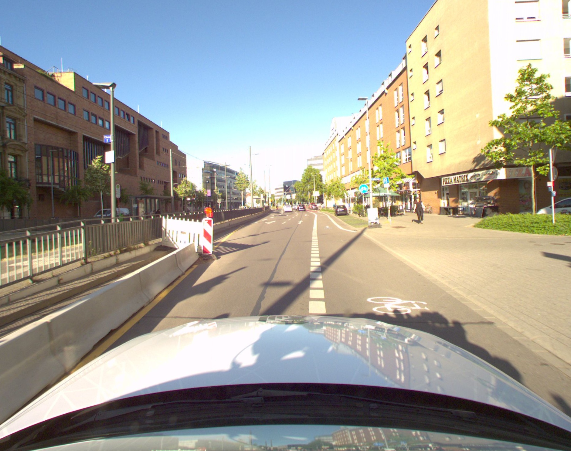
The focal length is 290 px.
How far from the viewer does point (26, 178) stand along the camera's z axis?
3197 cm

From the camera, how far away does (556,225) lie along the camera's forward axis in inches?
477

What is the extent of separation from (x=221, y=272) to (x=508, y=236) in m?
11.3

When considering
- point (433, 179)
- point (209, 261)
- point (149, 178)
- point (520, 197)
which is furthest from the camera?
point (149, 178)

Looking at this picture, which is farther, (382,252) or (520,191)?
(520,191)

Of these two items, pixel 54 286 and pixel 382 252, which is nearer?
pixel 54 286

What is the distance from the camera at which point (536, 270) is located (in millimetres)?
6391

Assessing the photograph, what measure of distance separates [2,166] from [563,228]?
4388 centimetres

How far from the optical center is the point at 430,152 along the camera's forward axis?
30.0 m

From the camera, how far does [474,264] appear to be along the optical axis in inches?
284

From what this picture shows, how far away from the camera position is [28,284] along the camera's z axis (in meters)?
5.07

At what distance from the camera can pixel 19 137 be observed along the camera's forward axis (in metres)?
30.8

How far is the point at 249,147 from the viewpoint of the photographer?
1602 inches

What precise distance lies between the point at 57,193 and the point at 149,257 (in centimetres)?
3753

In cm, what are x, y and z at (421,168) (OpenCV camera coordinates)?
(1461, -613, 3164)

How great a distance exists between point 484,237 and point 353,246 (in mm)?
5486

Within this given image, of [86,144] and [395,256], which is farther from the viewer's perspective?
[86,144]

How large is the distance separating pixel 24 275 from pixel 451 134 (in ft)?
96.8

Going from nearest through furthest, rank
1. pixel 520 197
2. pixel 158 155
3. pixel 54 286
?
pixel 54 286 < pixel 520 197 < pixel 158 155

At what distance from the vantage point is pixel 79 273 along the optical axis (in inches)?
242

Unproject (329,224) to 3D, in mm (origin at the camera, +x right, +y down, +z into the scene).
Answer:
(3874, -151, 26334)

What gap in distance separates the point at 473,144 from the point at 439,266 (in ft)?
67.8

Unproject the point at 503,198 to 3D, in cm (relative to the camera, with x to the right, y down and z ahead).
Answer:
(1634, -209, 2243)
